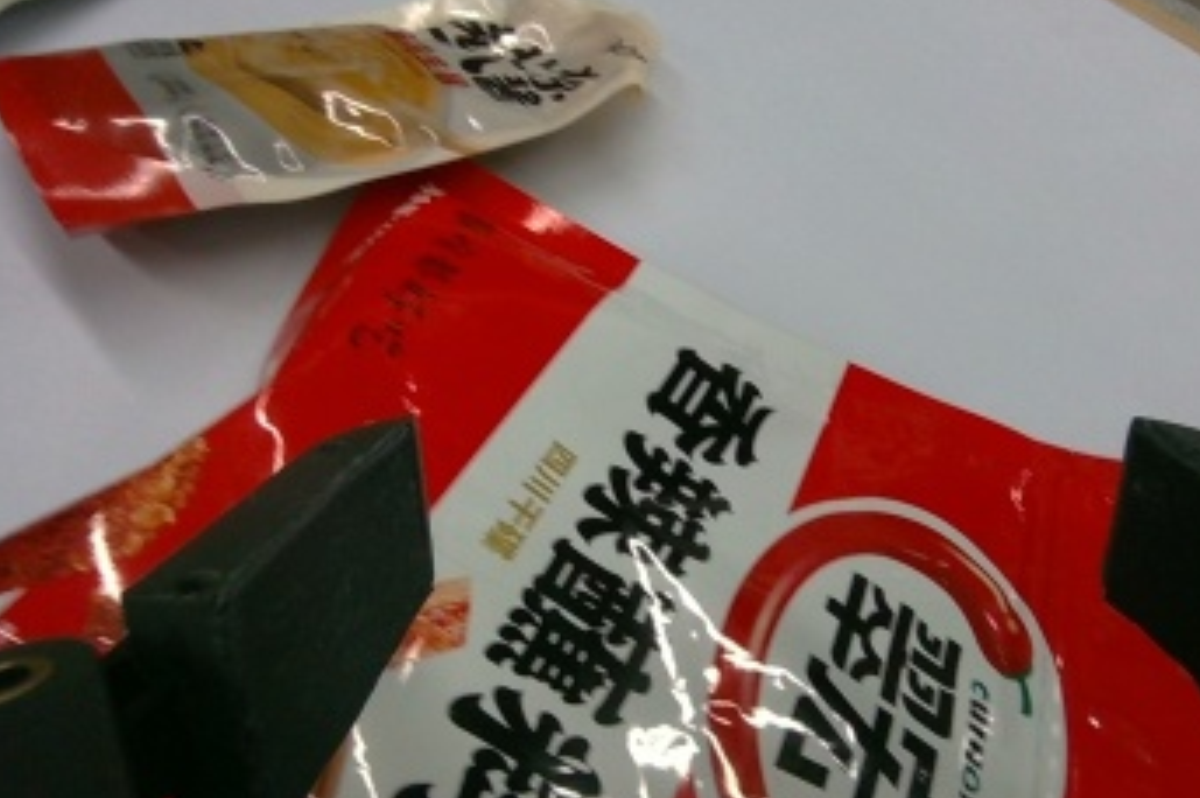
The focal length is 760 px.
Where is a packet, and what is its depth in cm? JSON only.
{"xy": [201, 124], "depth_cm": 15.5}
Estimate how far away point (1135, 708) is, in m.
0.141
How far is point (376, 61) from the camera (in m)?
0.186
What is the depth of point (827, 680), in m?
0.135
